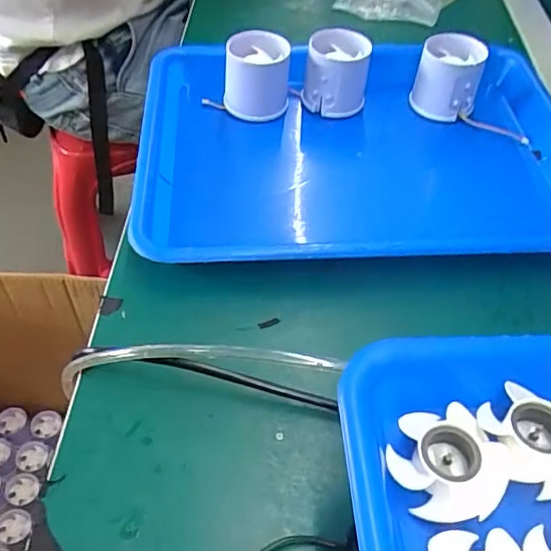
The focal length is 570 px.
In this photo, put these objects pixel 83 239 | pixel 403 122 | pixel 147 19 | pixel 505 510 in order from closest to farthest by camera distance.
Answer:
pixel 505 510
pixel 403 122
pixel 147 19
pixel 83 239

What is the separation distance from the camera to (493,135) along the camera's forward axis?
1.588 feet

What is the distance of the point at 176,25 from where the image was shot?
0.895 m

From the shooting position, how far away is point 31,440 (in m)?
0.987

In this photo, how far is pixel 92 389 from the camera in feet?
1.057

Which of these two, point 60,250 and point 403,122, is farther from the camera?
point 60,250

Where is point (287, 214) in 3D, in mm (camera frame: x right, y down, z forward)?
(10, -55, 513)

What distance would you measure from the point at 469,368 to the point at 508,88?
14.20 inches

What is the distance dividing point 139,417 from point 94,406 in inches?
1.06

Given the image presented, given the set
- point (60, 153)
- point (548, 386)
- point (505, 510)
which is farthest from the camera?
point (60, 153)

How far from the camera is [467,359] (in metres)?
0.241

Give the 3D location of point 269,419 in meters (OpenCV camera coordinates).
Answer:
(-0.003, 0.080, 0.314)

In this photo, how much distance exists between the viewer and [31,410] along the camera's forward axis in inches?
40.10

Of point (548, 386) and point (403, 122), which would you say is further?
point (403, 122)

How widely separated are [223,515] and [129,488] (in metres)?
0.051

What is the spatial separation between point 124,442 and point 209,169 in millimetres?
265

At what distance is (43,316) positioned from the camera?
829 millimetres

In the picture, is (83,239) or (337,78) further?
(83,239)

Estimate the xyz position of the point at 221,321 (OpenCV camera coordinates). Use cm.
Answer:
(-3.3, 2.8, 35.1)

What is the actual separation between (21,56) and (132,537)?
0.706m

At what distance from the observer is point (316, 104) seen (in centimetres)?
48.2

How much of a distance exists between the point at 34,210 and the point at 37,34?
0.498 m

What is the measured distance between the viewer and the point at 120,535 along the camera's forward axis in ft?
0.897
